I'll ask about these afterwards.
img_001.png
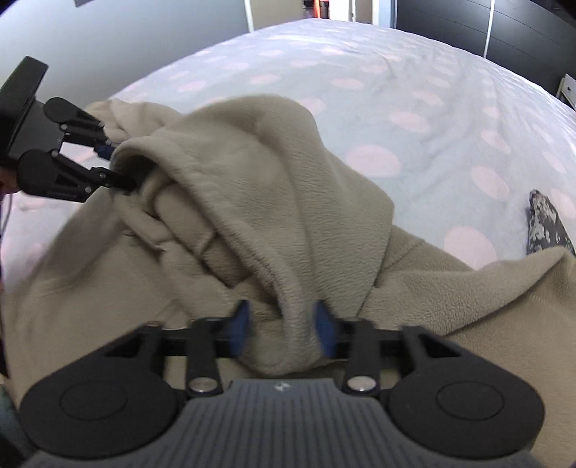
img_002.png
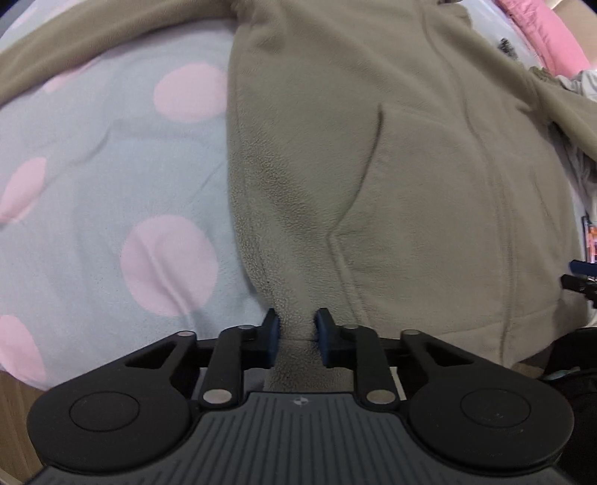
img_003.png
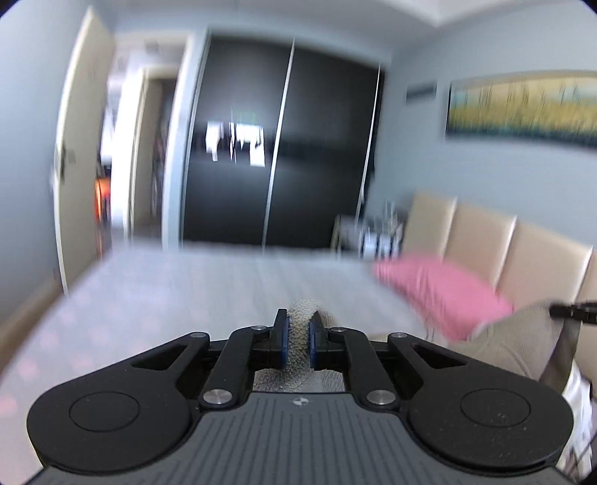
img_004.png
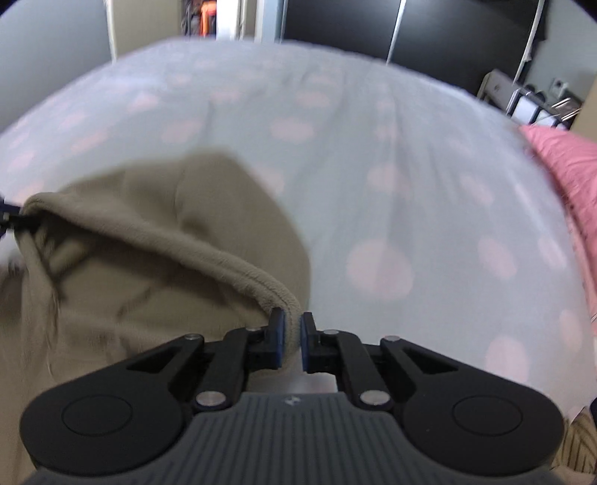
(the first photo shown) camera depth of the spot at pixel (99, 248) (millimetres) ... 238
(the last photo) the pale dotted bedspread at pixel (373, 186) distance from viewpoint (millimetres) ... 338
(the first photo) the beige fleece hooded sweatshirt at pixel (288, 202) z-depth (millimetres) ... 161
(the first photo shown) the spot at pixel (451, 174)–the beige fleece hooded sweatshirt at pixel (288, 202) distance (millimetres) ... 276
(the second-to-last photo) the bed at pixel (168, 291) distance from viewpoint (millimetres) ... 1014
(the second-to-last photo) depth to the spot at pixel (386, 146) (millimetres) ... 2402
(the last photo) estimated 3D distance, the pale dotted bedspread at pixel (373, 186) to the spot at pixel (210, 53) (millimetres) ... 700
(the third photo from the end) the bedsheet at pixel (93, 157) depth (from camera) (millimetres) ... 169
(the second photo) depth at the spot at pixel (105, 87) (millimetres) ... 181
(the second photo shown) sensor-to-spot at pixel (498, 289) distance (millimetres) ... 216
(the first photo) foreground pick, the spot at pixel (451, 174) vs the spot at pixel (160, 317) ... spot at pixel (160, 317)
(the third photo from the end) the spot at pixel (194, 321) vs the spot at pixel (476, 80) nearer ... spot at pixel (194, 321)
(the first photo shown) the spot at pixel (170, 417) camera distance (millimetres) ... 44
